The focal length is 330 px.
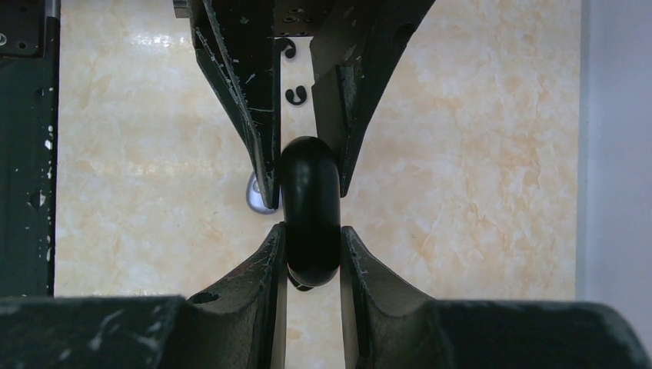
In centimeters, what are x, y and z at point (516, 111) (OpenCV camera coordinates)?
(27.7, -10.9, 48.1)

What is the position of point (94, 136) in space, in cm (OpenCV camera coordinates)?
(-27.2, -5.9, 38.5)

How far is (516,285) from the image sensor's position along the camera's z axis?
0.483 m

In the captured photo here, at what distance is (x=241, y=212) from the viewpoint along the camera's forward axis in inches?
16.34

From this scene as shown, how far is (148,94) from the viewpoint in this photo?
1.297ft

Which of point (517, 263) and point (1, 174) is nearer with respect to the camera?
point (1, 174)

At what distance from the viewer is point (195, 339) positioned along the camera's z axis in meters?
0.043

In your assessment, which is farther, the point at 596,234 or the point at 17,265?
the point at 596,234

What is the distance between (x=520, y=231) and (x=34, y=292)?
627 mm

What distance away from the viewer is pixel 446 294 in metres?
0.464

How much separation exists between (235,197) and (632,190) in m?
0.541

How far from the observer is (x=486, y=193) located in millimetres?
473

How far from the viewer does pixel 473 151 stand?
1.540 feet

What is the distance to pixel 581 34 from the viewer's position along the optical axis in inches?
19.68

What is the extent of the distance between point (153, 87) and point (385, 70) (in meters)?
0.369

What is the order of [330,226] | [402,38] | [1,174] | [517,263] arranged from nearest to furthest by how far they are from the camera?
[402,38] → [330,226] → [1,174] → [517,263]

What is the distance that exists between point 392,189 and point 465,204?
0.363 ft

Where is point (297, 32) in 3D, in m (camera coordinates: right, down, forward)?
(-0.014, -0.072, 0.154)

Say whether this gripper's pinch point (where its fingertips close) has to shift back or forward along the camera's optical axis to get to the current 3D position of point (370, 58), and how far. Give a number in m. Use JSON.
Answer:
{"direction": "back", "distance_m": 0.037}

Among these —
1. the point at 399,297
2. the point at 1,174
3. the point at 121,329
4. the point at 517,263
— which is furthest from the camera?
the point at 517,263

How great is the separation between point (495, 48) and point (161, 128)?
18.35 inches

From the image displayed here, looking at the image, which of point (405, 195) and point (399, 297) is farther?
point (405, 195)

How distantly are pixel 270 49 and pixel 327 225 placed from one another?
0.222ft

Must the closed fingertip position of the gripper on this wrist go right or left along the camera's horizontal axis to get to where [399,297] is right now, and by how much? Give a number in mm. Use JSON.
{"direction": "right", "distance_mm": 20}

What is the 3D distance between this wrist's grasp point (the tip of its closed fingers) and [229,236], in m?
0.291

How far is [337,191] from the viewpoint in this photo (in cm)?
13.8

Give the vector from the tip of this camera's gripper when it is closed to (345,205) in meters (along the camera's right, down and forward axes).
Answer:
(0.029, 0.004, 0.289)
